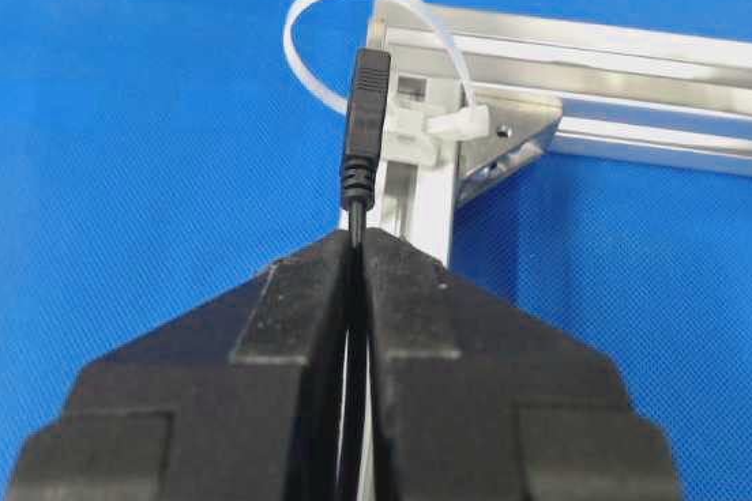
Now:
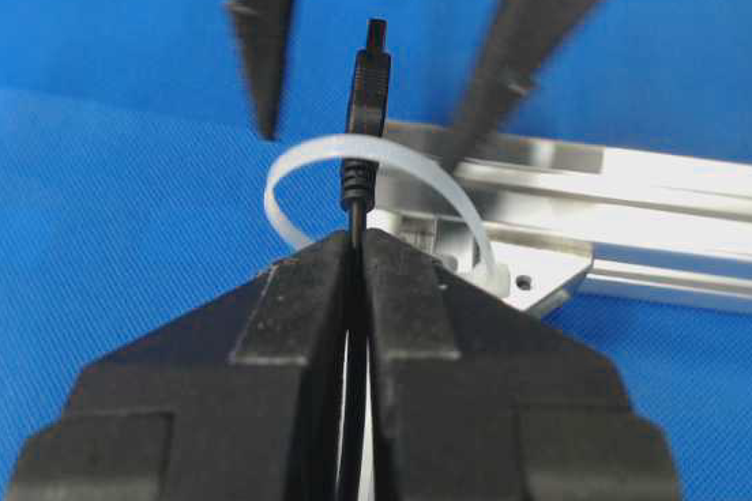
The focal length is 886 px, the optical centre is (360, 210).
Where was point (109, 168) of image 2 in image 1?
[148, 45]
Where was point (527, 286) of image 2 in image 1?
[505, 135]
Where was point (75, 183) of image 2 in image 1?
[118, 56]
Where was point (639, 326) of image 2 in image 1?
[605, 181]
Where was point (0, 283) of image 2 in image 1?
[56, 136]
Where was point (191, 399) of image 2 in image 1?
on the gripper
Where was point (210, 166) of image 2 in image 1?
[235, 46]
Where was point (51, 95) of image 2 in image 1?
out of view
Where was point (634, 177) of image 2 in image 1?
[601, 47]
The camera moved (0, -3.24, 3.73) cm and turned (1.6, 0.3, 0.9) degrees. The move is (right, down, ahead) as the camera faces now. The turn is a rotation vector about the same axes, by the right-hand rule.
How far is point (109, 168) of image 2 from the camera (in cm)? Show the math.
Same point in image 1: (148, 45)
Lens distortion: small
Corrected for the turn = (148, 45) rotated by (-1.6, -0.3, -0.9) degrees = (142, 74)
Disparity in y = 74 − 168 = -94 px
Pixels from centre = 74 − 210 = -136 px
Depth = (focal length × move down − pixels from centre × move ahead) ÷ disparity = (886 × (-3.24) − (-136) × 3.73) ÷ (-94) = (-2870.64 − (-507.28)) ÷ (-94) = -2363.36 ÷ (-94) = 25.1 cm
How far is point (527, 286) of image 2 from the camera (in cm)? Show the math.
Same point in image 1: (505, 135)
Lens distortion: small
Corrected for the turn = (505, 135) rotated by (-1.6, -0.3, -0.9) degrees = (499, 158)
Disparity in y = 158 − 286 = -128 px
Pixels from centre = 158 − 210 = -52 px
Depth = (focal length × move down − pixels from centre × move ahead) ÷ disparity = (886 × (-3.24) − (-52) × 3.73) ÷ (-128) = (-2870.64 − (-193.96)) ÷ (-128) = -2676.68 ÷ (-128) = 20.9 cm
